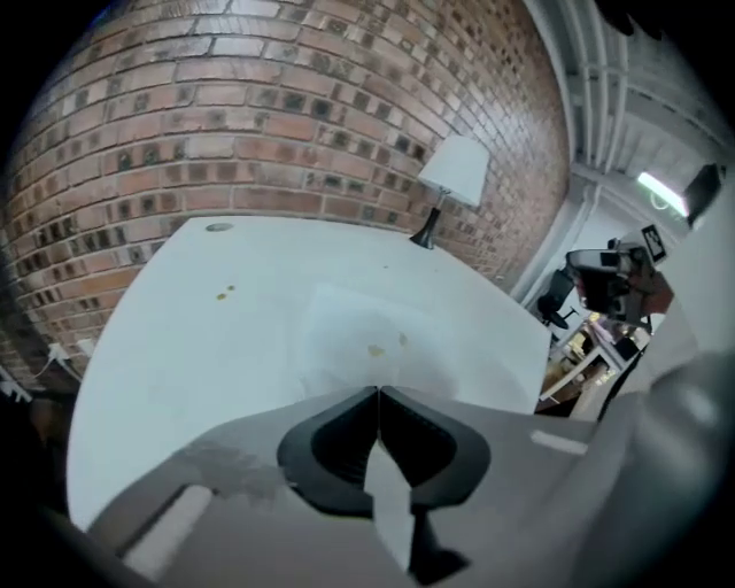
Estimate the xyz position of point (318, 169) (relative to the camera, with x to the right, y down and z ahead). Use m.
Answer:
(-0.140, -0.338, 0.380)

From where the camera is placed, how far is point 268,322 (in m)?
0.149

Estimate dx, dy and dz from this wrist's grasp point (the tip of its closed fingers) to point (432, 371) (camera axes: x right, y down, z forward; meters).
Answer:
(0.052, 0.020, 0.051)

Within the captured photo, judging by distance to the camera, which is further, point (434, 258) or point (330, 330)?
point (434, 258)

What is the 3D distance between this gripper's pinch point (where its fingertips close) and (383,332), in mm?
78

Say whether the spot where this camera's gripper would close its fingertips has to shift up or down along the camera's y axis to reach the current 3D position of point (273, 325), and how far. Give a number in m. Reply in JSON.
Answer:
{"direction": "up", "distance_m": 0.028}

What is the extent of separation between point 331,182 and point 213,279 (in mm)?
399

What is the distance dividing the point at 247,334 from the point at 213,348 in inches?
1.24

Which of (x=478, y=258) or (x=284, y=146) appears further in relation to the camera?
(x=478, y=258)

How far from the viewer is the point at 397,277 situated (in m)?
0.309

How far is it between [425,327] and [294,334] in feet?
0.506

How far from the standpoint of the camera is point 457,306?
292 mm

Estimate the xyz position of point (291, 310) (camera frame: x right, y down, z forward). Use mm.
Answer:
(-85, 12, 171)

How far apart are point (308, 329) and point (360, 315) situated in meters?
0.062

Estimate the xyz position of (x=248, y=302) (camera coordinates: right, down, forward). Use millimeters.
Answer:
(-129, 4, 159)

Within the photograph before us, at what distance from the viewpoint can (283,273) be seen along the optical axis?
21.7 cm

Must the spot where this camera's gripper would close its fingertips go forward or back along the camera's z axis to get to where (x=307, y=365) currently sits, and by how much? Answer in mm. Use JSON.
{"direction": "forward", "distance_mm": 19}

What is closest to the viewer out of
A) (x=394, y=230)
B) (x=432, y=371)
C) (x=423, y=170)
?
(x=432, y=371)

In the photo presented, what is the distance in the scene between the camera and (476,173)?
39.5 centimetres

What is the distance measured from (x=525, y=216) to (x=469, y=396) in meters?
1.845

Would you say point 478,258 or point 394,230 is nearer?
point 394,230

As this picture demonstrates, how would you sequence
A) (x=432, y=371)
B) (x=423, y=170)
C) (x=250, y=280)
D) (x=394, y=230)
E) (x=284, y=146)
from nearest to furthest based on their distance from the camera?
(x=432, y=371), (x=250, y=280), (x=284, y=146), (x=423, y=170), (x=394, y=230)

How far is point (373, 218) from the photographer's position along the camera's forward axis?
560mm

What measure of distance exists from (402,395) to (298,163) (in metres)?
0.509

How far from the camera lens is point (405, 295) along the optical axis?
26.5cm

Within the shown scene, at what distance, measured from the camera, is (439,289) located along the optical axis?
0.322 meters

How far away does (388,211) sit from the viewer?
56.9cm
